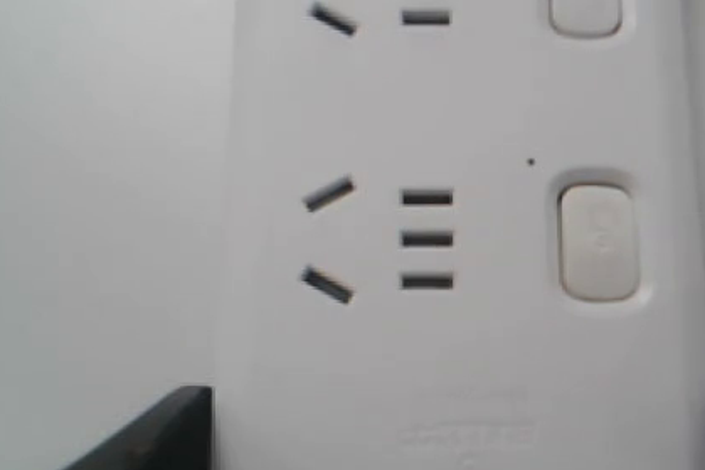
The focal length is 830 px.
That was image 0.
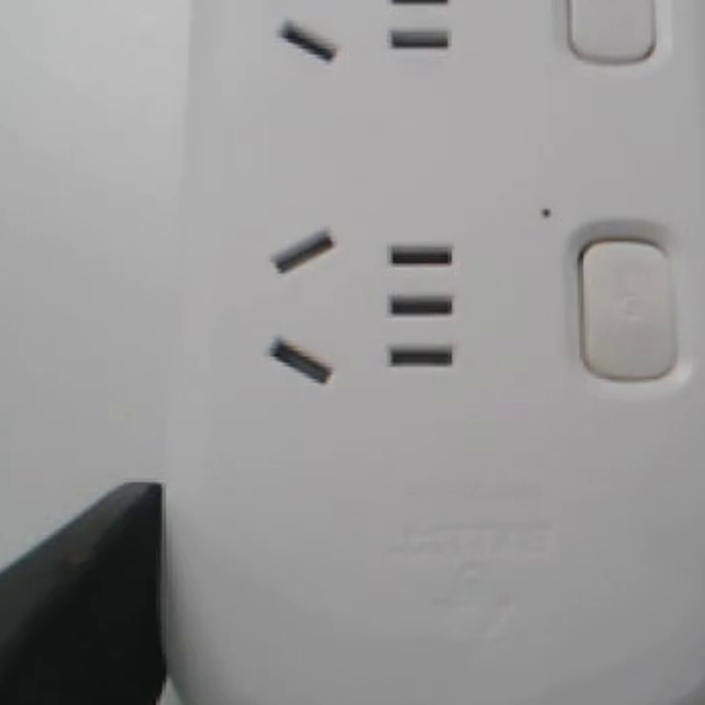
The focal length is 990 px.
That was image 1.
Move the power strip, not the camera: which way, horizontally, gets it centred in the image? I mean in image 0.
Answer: left
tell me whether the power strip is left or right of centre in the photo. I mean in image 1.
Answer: right
